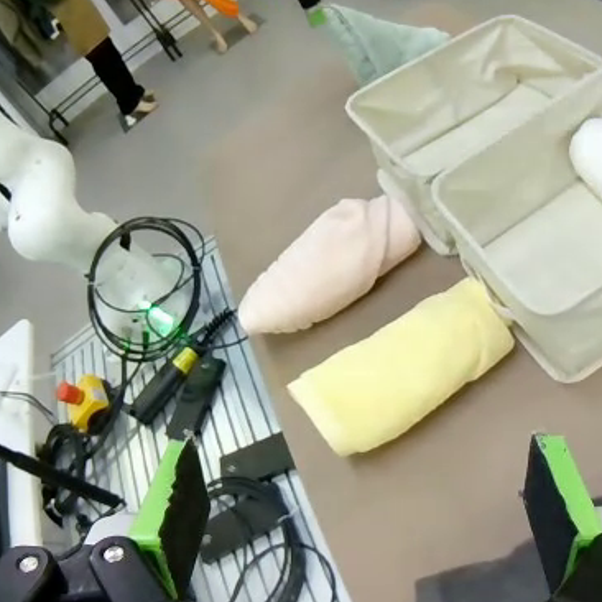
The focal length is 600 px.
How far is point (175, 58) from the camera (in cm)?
401.5
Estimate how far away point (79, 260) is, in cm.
92.7
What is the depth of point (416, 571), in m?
0.52
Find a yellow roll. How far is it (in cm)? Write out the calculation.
Location: (382, 384)
Edge pixels: (316, 425), (497, 315)
Apparent span = √((497 − 316)² + (425 − 315)²) = 212 px
Real span ≈ 20.8 cm
Depth = focal length × real span / apparent span = 600 × 20.8 / 212 = 58.9 cm
